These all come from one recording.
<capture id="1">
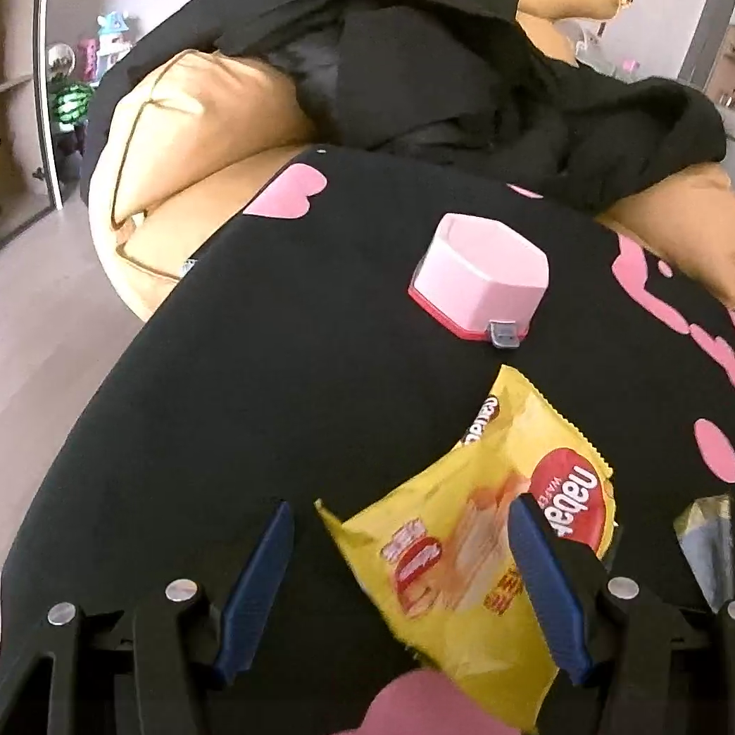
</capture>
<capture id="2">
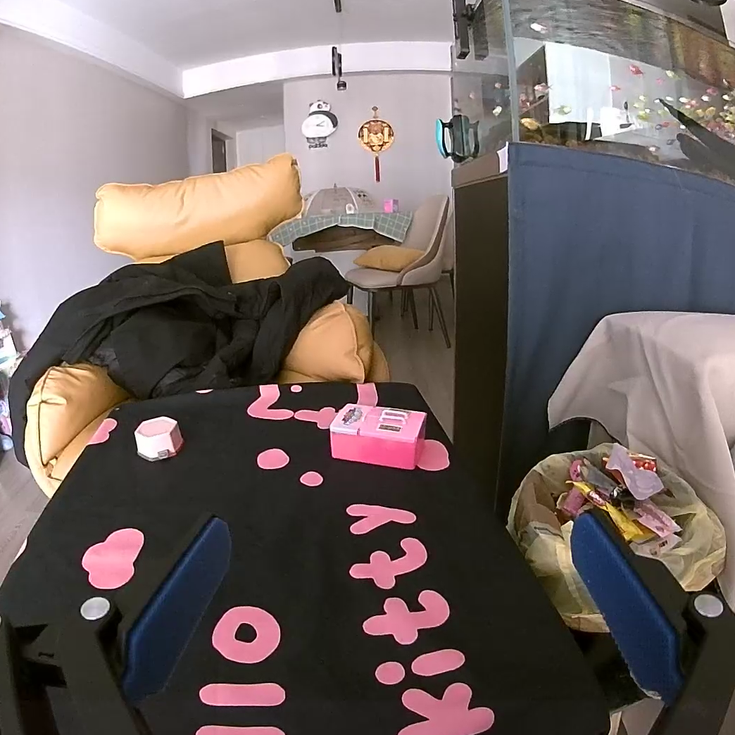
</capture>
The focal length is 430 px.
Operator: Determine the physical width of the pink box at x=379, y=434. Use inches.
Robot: 2.9
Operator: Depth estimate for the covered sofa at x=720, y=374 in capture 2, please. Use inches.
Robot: 16.5
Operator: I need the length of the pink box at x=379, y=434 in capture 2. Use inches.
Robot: 4.5
